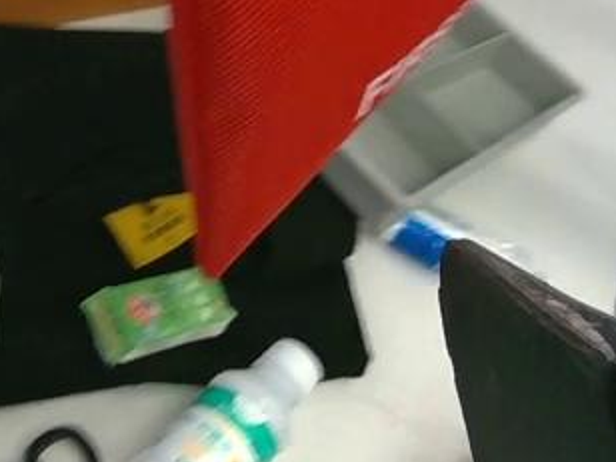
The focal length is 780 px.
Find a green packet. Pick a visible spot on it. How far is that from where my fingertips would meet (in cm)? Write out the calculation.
Where the fingertips would meet: pixel (213, 257), depth: about 14.9 cm
Green packet: pixel (159, 313), depth: about 37.0 cm
Ahead = object depth - fingertip depth = 37.0 - 14.9 = 22.1 cm
Right of the fingertips: about -3.0 cm
Down from the fingertips: about 5.5 cm
Straight-line distance = sqrt(ahead^2 + right^2 + down^2) = sqrt(22.1^2 + (-3.0)^2 + 5.5^2) = 23.0 cm
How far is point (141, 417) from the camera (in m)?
0.38
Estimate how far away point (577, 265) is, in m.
0.51
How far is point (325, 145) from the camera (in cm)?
16.7
